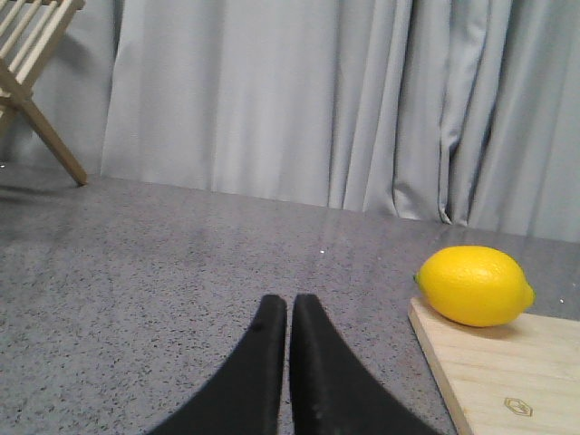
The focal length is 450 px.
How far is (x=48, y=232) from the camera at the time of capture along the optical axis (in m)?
0.499

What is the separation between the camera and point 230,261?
1.597 ft

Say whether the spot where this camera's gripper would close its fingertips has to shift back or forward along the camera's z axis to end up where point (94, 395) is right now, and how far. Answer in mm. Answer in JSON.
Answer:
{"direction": "forward", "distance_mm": 159}

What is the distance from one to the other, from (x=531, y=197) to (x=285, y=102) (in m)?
0.441

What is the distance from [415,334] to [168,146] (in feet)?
1.601

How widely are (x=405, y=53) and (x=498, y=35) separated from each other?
13.1cm

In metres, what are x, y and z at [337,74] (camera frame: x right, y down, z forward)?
(0.074, -0.195, 0.700)

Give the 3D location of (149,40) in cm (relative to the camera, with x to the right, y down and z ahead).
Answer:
(-20.7, -23.4, 66.2)

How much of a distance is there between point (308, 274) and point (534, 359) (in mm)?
219

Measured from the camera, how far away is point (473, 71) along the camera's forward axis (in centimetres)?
66.3

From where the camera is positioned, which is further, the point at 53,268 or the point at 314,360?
the point at 53,268

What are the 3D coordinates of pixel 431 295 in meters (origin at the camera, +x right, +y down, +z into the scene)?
(0.120, 0.082, 0.380)

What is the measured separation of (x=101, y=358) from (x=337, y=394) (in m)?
0.286

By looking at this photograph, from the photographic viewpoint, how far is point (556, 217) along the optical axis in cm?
76.6

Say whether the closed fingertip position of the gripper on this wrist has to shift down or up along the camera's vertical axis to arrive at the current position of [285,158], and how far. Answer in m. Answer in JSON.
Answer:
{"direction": "up", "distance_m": 0.099}

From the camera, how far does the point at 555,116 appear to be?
0.731 metres

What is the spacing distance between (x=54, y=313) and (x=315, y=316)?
32.4cm

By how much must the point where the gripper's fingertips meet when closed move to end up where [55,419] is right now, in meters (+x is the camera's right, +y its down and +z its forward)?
(-0.132, 0.091, 0.138)

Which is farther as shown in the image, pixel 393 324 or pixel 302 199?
pixel 302 199

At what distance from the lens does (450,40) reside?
0.658m

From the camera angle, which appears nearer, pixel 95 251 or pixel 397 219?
pixel 95 251

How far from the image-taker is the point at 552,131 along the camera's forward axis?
2.410 ft

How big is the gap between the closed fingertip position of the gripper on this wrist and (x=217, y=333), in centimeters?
25.7

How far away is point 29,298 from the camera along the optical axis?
1.209 ft

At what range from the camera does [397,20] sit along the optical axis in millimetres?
646

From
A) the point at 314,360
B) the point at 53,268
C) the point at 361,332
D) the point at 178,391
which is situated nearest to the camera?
the point at 314,360

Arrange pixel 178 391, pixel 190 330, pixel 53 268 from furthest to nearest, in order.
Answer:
pixel 53 268
pixel 190 330
pixel 178 391
